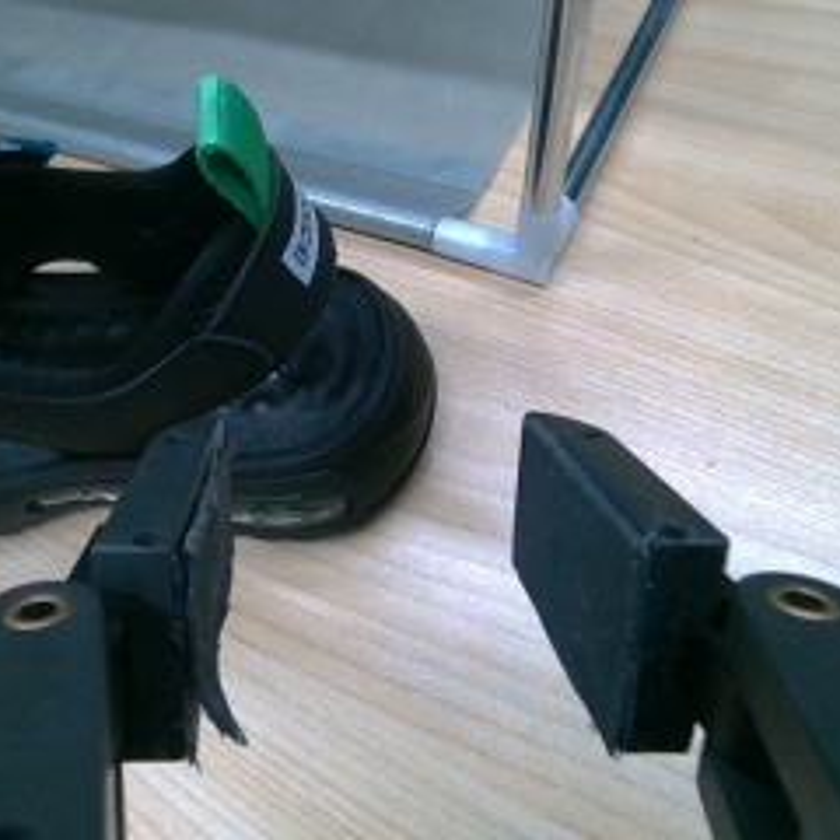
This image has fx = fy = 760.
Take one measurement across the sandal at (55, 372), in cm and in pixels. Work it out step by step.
Actual size ≈ 8.9 cm
Edge pixels: (45, 145), (62, 513)
Apparent size = √((62 - 45)² + (513 - 145)²) = 368 px
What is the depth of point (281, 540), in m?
0.192
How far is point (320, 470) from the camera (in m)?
0.172
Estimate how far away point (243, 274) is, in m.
0.133
